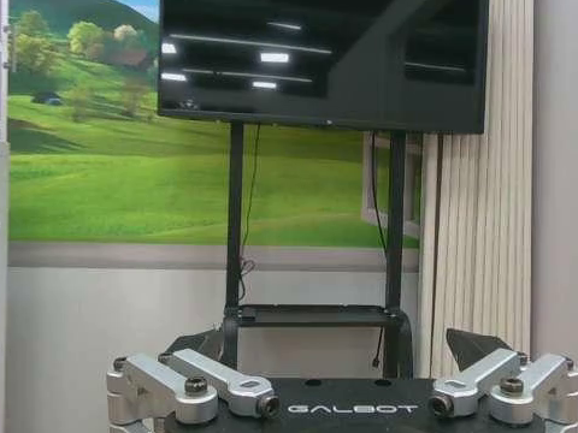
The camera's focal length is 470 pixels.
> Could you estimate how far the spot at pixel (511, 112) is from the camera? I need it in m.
1.50
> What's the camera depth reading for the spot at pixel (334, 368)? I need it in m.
1.62
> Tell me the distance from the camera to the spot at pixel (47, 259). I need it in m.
1.56
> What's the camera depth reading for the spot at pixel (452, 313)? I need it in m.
1.49
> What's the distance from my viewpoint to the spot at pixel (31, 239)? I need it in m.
1.56
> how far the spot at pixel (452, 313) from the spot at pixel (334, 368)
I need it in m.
0.45
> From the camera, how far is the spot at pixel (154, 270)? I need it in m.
1.58
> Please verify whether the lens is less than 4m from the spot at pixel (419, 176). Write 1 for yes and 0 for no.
1
